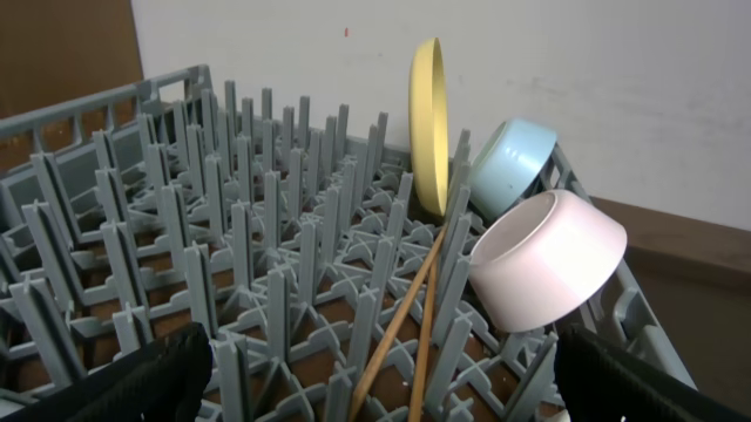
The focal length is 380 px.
**How far do the fingertips need to slide left or right to match up with the white bowl @ [548, 251]?**
0.109m right

**For the fingers to point straight at the wooden chopstick @ [379, 356], how much horizontal and vertical travel is needed?**
0.001m right, 0.121m down

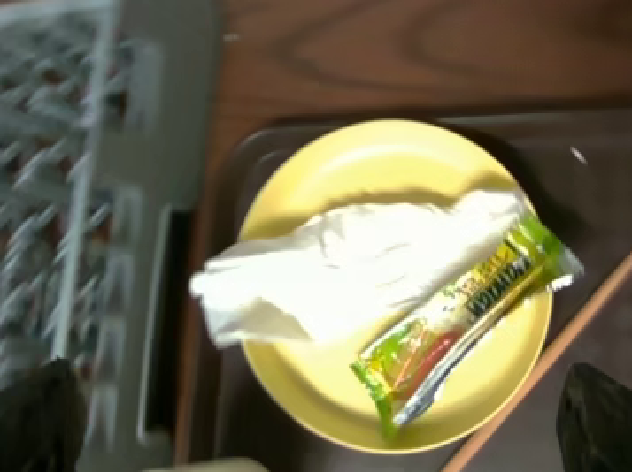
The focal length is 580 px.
**How far do the fingertips need to slide left or right to match up with the dark brown tray @ [631, 175]?**
0.165m right

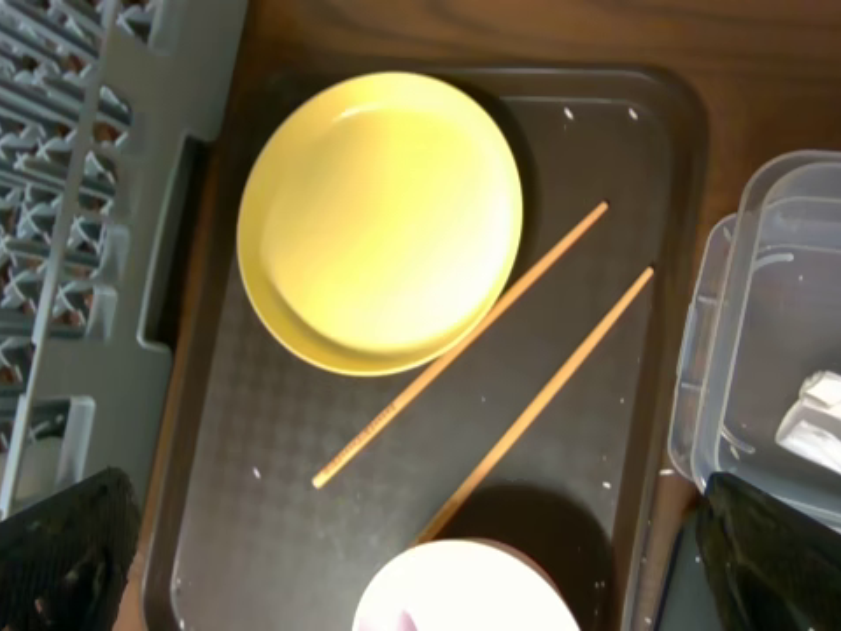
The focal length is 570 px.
**How far do the fingertips need to slide left or right to match up with the plate @ [377, 230]?**
0.022m left

